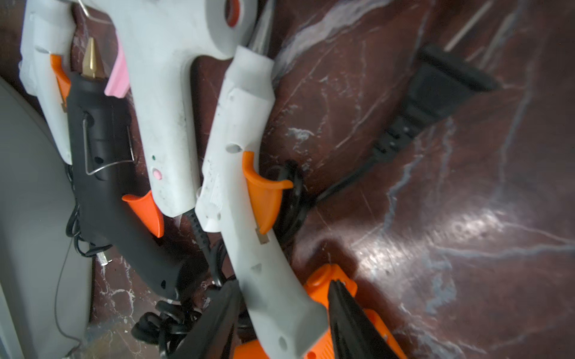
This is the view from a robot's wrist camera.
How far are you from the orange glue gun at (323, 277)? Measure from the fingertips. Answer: approx 3.1 centimeters
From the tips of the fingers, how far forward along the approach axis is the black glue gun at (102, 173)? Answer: 8.5 centimeters or so.
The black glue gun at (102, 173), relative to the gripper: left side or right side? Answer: That's left.
